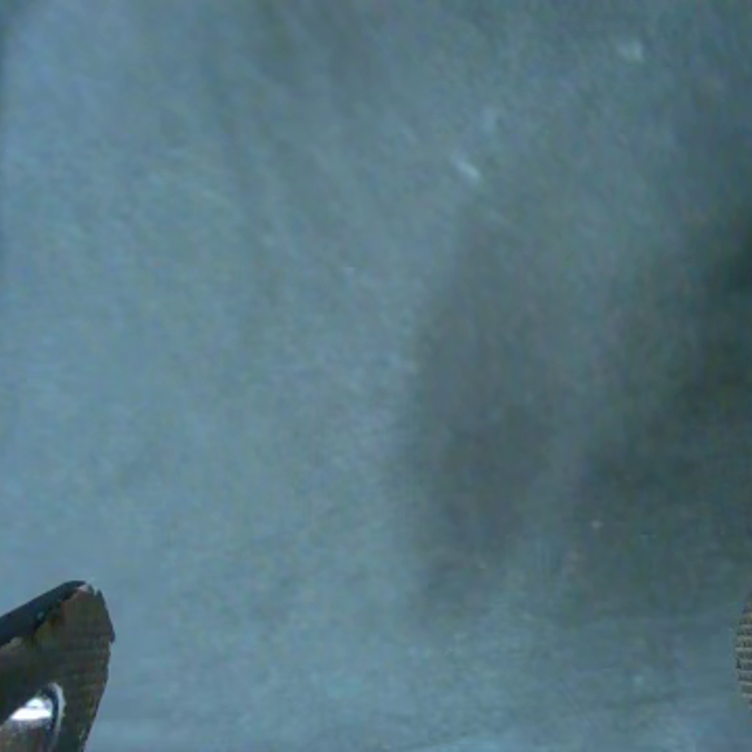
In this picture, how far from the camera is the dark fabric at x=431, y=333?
Approximately 17.1 cm
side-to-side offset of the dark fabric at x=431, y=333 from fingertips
0.2 cm to the right
